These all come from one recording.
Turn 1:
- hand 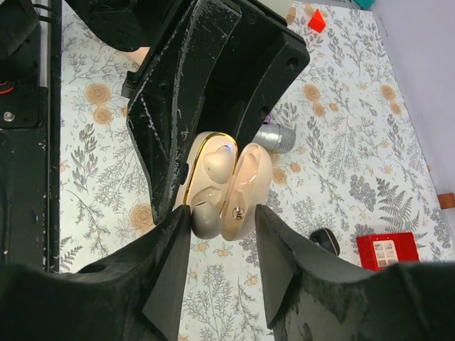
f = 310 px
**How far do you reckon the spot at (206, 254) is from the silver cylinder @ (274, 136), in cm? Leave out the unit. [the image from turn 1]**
22.2

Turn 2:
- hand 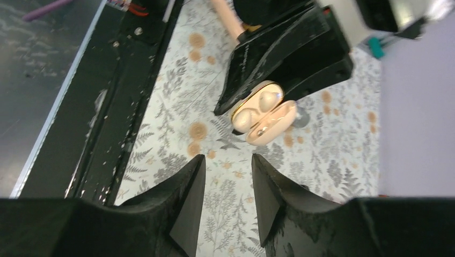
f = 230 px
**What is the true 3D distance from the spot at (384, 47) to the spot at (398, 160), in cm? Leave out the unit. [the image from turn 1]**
30.0

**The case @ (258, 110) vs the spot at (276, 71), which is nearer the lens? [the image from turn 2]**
case @ (258, 110)

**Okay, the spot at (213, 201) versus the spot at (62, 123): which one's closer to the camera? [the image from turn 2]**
spot at (62, 123)

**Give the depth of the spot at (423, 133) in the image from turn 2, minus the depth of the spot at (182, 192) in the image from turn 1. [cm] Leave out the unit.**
49.2

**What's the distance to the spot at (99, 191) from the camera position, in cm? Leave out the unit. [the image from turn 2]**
40.1

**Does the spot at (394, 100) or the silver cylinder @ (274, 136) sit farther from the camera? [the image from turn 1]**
spot at (394, 100)

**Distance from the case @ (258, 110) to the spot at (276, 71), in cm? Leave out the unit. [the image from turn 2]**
6.8

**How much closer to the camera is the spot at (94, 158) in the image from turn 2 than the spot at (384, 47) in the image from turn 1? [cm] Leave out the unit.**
33.6

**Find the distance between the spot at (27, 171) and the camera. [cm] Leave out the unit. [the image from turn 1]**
42.8

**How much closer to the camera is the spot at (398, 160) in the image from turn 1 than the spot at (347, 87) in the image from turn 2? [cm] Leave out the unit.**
9.6

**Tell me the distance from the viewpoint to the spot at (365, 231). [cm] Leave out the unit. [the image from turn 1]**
55.7

